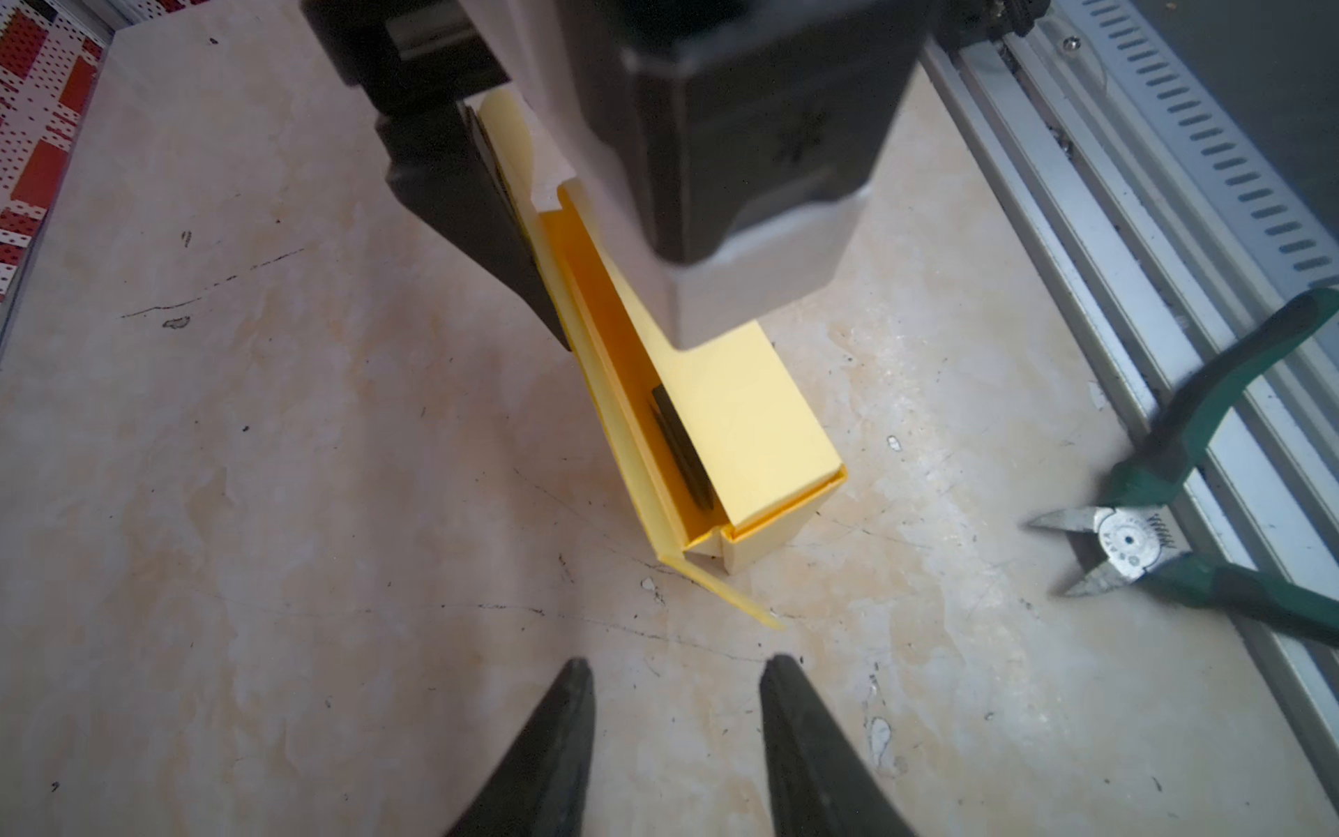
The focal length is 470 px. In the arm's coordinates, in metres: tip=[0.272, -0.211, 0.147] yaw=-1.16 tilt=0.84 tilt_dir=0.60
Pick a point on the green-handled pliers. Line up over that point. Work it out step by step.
Green-handled pliers: pixel (1141, 538)
Going straight down, the gripper lands at: (738, 637)
Offset right in the picture ~ 0.175 m
Offset up in the picture ~ 0.036 m
Picture right, in the arm's axes = (cos(yaw), sin(yaw)) = (cos(-1.16), sin(-1.16)) = (0.399, -0.917)
Picture up, in the arm's axes = (-sin(yaw), cos(yaw)) = (0.917, 0.399)
Move = offset right * picture right + offset up * picture up = 0.175 * (0.399, -0.917) + 0.036 * (0.917, 0.399) = (0.103, -0.146) m
New position = tip + move = (0.272, -0.211) + (0.103, -0.146) = (0.375, -0.357) m
Length of the move = sqrt(0.103**2 + (-0.146)**2) = 0.179 m
Lined up already (within 0.02 m)? 0.179 >= 0.02, so no
